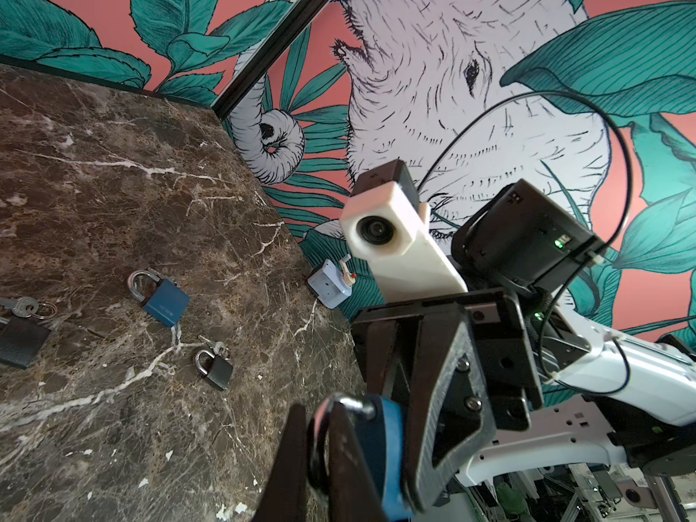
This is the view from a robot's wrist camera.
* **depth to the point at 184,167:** 479 millimeters
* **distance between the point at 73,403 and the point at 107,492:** 73 millimeters
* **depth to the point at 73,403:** 229 millimeters
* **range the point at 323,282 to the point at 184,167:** 335 millimeters
